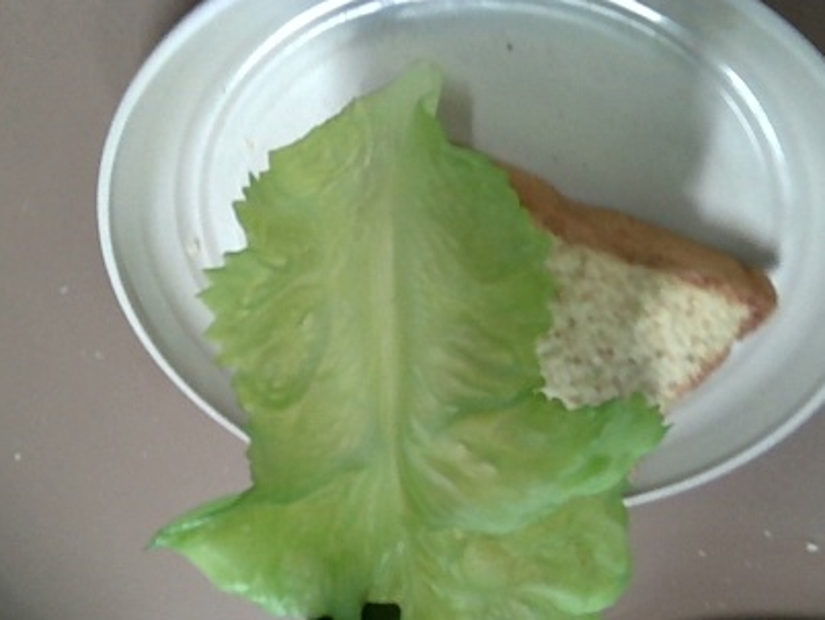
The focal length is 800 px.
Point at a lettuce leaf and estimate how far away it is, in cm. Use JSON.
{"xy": [421, 481], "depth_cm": 15.7}
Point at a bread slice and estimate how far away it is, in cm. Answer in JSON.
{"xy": [655, 306], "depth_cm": 20.5}
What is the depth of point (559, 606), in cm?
16.9
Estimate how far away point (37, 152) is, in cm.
22.7
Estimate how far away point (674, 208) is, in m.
0.20
